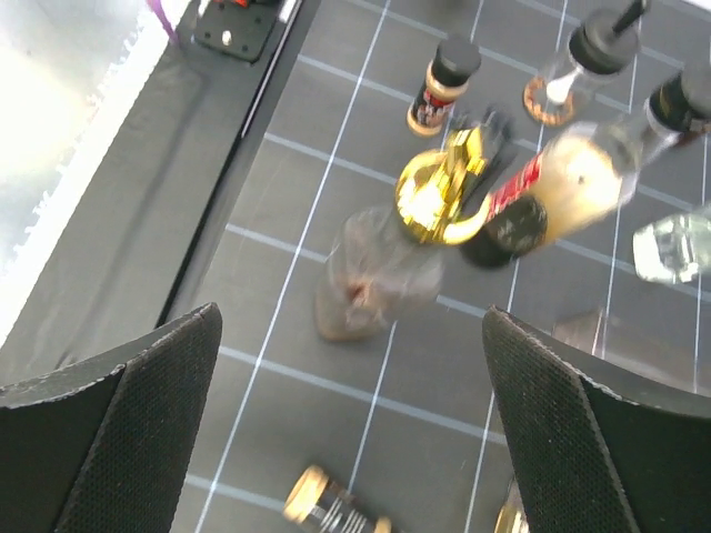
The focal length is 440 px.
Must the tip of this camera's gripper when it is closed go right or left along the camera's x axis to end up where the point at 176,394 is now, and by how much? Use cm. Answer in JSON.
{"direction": "left", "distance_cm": 4.5}

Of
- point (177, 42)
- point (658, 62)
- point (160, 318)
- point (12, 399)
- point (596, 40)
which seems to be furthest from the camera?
point (658, 62)

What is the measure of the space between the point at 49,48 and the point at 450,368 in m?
0.50

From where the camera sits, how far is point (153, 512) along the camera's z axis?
4.05 inches

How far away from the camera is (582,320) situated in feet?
1.31

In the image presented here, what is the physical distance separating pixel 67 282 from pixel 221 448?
0.632 feet

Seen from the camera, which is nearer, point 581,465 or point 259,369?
point 581,465

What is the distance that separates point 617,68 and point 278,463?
47.7cm

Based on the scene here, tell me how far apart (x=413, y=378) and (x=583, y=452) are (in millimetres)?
323

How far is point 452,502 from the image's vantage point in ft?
1.24

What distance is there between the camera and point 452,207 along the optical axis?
0.15 m

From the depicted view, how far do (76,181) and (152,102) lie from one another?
10.5cm

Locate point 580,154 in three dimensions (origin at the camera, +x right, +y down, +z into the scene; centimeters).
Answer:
(14.4, -7.2, 27.9)

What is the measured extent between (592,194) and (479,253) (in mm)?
145

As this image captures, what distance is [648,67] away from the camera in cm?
55.9

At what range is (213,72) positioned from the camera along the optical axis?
0.44 m

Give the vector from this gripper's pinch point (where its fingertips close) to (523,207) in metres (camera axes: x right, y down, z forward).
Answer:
(0.130, -0.063, 0.182)

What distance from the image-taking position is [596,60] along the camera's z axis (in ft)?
1.34

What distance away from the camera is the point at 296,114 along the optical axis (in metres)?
0.45

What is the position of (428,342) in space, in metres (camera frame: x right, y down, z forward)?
(0.067, 0.072, 0.412)

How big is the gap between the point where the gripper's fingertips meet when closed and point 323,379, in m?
0.25

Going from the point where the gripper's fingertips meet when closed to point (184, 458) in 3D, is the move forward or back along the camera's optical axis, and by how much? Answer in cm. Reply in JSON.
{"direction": "back", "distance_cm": 2.9}

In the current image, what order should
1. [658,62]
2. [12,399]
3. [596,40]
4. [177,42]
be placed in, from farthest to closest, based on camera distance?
[658,62], [177,42], [596,40], [12,399]

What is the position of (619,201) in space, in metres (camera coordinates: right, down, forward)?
(0.173, -0.043, 0.285)

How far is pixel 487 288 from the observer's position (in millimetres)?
437

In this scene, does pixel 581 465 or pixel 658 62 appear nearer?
pixel 581 465

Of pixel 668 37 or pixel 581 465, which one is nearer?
pixel 581 465
